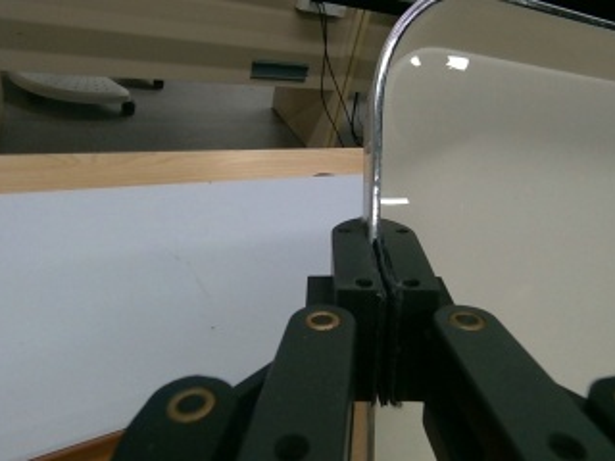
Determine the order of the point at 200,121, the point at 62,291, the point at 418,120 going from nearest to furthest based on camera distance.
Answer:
1. the point at 418,120
2. the point at 62,291
3. the point at 200,121

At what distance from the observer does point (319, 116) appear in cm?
170.3

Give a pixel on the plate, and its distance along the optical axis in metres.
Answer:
(535, 210), 0.166 metres

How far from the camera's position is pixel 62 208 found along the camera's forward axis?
1.071 ft

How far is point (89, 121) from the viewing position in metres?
1.609

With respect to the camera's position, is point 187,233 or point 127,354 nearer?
point 127,354

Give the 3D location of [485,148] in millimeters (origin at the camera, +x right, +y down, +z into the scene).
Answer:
(72, -33, 165)

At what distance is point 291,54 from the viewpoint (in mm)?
1387

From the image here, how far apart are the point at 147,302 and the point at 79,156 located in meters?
0.222

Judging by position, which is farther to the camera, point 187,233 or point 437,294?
point 187,233

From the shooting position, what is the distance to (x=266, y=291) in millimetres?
299

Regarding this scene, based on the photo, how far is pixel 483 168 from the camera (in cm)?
16.4

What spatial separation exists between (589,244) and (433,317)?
13.6cm

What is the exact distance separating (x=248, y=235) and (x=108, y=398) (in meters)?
0.161

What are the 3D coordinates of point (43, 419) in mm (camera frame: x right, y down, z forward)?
(-126, 91, 204)

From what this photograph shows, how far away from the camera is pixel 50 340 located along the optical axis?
0.238 metres

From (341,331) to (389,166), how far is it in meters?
0.096

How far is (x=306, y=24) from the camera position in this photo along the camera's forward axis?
1.334 m
